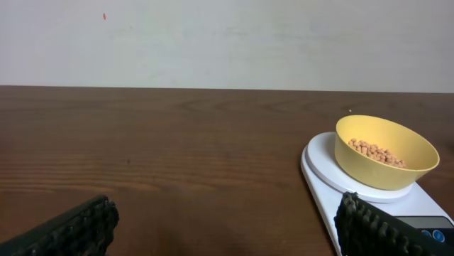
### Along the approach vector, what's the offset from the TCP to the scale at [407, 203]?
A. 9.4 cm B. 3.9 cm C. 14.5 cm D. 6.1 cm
C

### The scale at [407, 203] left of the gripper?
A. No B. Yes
A

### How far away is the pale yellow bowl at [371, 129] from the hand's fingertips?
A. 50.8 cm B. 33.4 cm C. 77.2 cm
B

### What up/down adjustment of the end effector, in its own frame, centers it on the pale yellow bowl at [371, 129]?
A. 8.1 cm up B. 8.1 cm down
B

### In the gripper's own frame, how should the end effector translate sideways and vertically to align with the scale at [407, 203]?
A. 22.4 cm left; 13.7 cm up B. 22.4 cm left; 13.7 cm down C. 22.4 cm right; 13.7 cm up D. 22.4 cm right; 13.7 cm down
D

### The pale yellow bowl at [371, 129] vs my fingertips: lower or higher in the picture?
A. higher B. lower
A

